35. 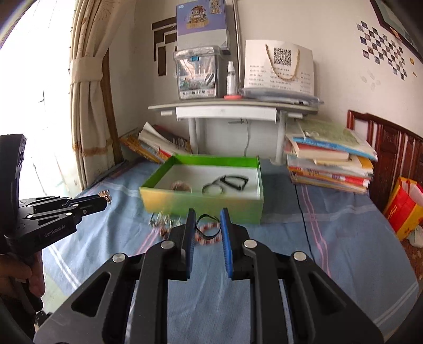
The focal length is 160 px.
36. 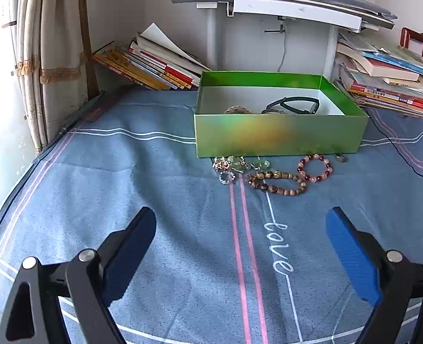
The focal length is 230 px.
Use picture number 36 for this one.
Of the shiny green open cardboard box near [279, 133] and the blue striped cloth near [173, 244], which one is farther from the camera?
Checking the blue striped cloth near [173, 244] against the shiny green open cardboard box near [279, 133], the farther from the camera turns out to be the shiny green open cardboard box.
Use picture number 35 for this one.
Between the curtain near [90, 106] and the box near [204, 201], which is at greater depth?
Of the curtain near [90, 106] and the box near [204, 201], the one farther from the camera is the curtain.
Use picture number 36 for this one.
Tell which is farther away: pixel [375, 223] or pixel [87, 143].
Of pixel [375, 223] and pixel [87, 143], the one sitting further away is pixel [87, 143].
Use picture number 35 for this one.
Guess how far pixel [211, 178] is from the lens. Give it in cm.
From where the picture was taken, pixel [211, 178] is about 50.0 centimetres away.
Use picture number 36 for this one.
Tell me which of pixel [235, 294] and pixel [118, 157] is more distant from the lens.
Of pixel [235, 294] and pixel [118, 157], the more remote from the camera is pixel [118, 157].
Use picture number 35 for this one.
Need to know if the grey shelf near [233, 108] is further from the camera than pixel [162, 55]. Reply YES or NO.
NO.
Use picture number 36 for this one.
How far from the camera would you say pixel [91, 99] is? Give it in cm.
From the look of it, pixel [91, 99] is 48.7 centimetres from the camera.
